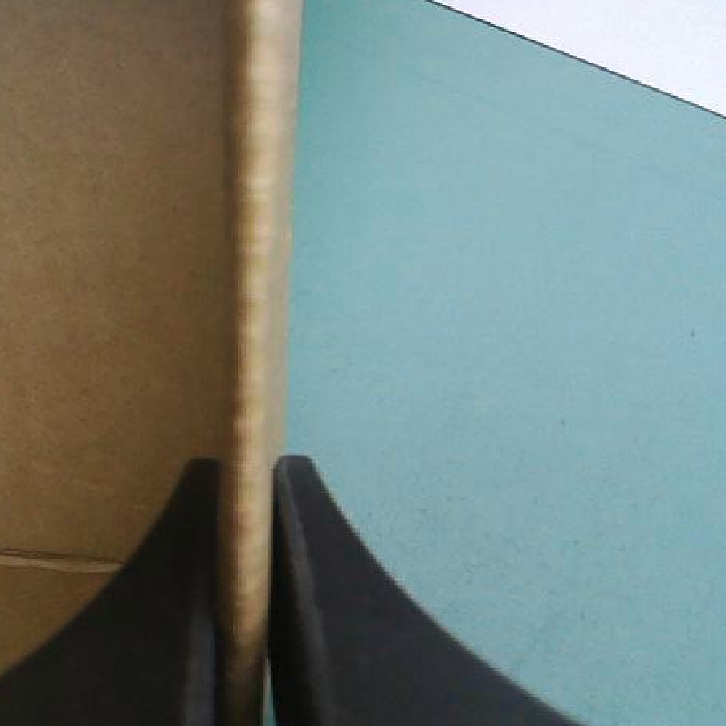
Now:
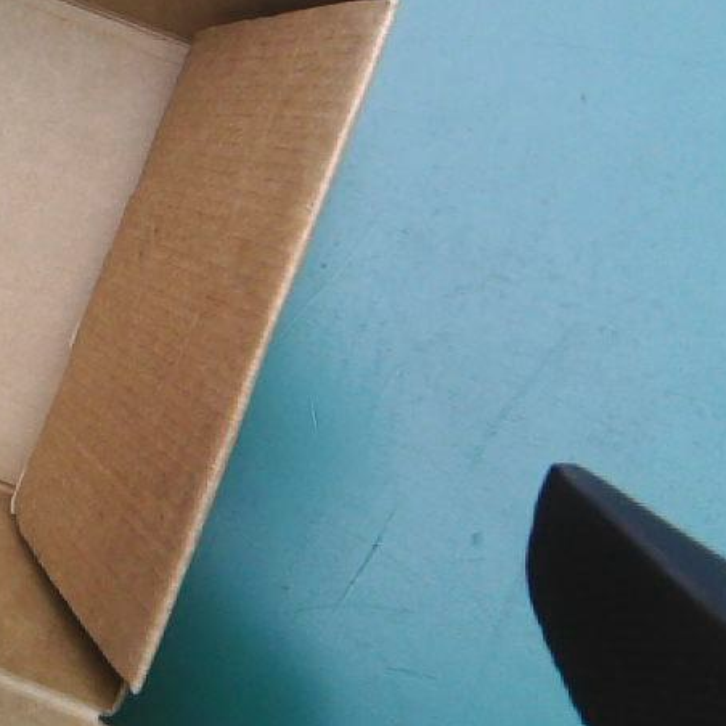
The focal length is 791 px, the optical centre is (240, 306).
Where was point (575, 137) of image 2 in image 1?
[564, 455]
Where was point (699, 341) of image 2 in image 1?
[666, 634]
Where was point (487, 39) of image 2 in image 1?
[496, 373]
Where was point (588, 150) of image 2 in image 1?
[574, 466]
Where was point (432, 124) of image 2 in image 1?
[454, 431]
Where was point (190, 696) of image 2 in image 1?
out of view
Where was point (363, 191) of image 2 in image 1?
[399, 476]
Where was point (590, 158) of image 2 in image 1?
[575, 472]
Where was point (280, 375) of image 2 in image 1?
hidden
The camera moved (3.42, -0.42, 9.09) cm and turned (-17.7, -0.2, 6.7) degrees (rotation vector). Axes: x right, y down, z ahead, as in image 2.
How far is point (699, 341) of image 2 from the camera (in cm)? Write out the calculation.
Same point in image 1: (666, 634)
Lens distortion: small
Without the rotation = (666, 634) rotated by (17.7, 0.2, -6.7) degrees = (661, 326)
Shift in x = 661 - 699 = -38 px
Pixels from centre = 661 - 240 = 421 px
Depth = (focal length · move right - pixels from centre · move ahead) / shift = (791 · 3.42 - 421 · 9.09) / (-38) = (2705.22 - 3826.89) / (-38) = -1121.67 / (-38) = 29.5 cm
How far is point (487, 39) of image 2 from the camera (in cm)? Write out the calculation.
Same point in image 1: (496, 373)
Lens distortion: small
Without the rotation = (496, 373) rotated by (17.7, 0.2, -6.7) degrees = (498, 94)
Shift in y = 94 - 39 = 55 px
Pixels from centre = 94 - 306 = -212 px
Depth = (focal length · move down - pixels from centre · move ahead) / shift = (791 · (-0.42) - (-212) · 9.09) / 55 = (-332.22 - (-1927.08)) / 55 = 1594.86 / 55 = 29.0 cm
